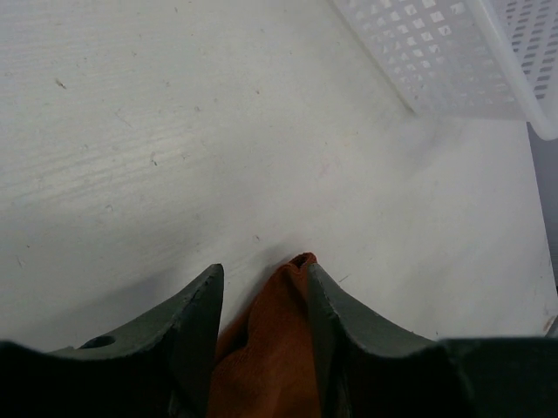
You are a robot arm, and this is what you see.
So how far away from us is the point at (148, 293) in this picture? 175 mm.
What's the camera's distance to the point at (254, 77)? 216 mm.
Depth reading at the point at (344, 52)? 263 mm.
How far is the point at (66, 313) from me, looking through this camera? 154 mm.
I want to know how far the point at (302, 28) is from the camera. 239 mm.
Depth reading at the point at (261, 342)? 208 mm.
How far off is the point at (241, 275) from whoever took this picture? 207 mm.
